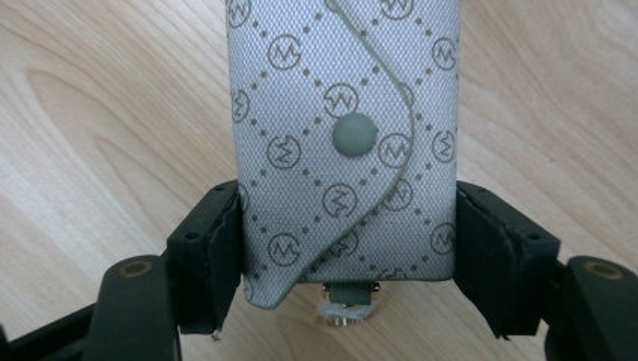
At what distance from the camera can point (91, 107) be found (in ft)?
0.446

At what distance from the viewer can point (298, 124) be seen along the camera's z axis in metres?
0.076

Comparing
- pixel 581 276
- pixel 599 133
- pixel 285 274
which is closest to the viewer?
pixel 581 276

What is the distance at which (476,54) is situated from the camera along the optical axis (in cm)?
13.2

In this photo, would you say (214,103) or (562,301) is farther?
(214,103)

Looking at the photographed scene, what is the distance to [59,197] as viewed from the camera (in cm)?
13.8

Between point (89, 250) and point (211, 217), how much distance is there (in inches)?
3.91

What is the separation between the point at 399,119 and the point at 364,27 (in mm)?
22

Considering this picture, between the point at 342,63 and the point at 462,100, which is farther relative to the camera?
the point at 462,100

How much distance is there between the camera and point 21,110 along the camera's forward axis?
0.448ft

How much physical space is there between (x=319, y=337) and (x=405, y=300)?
4.0cm

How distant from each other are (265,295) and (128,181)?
3.55 inches

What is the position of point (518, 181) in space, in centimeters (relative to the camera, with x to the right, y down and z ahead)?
(8.3, 0.0, 13.4)

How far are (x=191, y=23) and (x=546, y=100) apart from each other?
14.8 cm

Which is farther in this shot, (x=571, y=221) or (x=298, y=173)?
(x=571, y=221)

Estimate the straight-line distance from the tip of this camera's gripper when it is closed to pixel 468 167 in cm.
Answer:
5.9

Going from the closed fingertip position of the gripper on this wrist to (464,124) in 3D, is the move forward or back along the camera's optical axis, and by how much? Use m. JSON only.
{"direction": "forward", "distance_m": 0.021}

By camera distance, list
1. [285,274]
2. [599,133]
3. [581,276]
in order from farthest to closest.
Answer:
[599,133] → [285,274] → [581,276]

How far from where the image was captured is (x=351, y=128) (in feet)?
0.246

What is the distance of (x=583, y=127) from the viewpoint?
0.132 metres

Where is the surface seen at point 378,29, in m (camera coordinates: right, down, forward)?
(0.014, -0.034, 0.073)

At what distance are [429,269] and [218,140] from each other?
96 millimetres

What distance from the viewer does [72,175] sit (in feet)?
0.452

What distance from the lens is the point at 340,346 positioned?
13.9 centimetres

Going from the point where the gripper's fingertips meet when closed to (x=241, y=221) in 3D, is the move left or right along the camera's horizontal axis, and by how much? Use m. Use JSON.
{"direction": "left", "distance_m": 0.029}

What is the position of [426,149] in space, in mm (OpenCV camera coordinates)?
(26, -8, 78)

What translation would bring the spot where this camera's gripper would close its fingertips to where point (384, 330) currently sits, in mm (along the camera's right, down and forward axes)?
(19, 55, 26)
